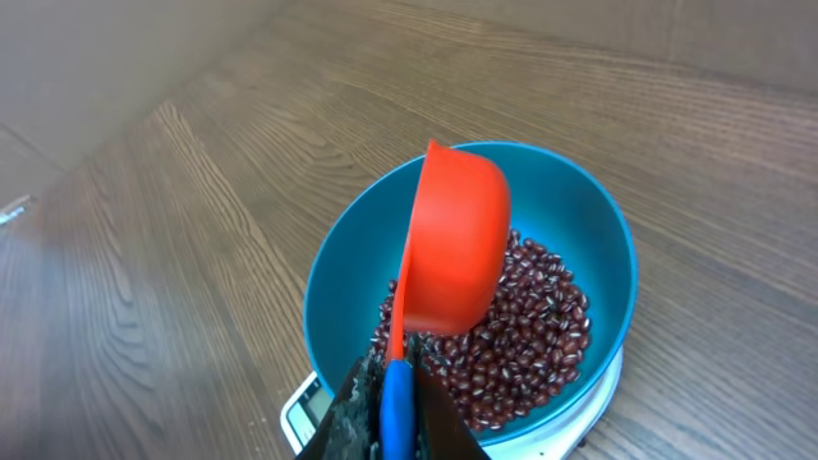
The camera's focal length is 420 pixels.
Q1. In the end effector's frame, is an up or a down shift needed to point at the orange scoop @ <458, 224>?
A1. In the gripper frame, pointing straight at the orange scoop @ <458, 224> requires the gripper to move up.

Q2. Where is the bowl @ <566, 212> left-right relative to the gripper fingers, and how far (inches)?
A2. For the bowl @ <566, 212>: 3.6 inches to the right.

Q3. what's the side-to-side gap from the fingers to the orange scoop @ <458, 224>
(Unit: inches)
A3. It's 0.6 inches to the right.

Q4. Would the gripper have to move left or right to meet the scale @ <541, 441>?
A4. I'm going with right.

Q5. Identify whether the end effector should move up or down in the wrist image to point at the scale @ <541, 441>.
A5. Down in the wrist-cam view.

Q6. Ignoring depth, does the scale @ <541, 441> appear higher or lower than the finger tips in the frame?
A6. The scale @ <541, 441> is lower in the frame.

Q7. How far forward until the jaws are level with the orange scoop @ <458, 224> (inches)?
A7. The orange scoop @ <458, 224>: 1.3 inches.

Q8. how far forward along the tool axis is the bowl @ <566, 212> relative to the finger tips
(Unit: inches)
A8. About 5.8 inches.

